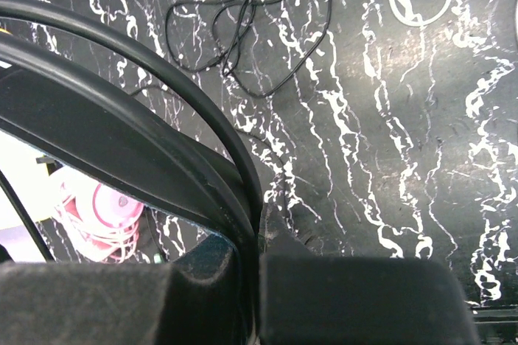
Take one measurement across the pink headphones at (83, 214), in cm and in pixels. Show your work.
Actual size ~ 14.4 cm
Edge pixels: (54, 200), (136, 241)
Size in pixels = sqrt((136 - 54)**2 + (241 - 200)**2) = 92 px
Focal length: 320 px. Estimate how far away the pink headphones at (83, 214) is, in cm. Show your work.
Distance = focal length * actual size / size in pixels = 320 * 14.4 / 92 = 50.1 cm
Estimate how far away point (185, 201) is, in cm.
9.2
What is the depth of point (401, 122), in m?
0.394
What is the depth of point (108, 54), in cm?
52.1
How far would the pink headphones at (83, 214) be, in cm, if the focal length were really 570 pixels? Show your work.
Distance = focal length * actual size / size in pixels = 570 * 14.4 / 92 = 89.2 cm
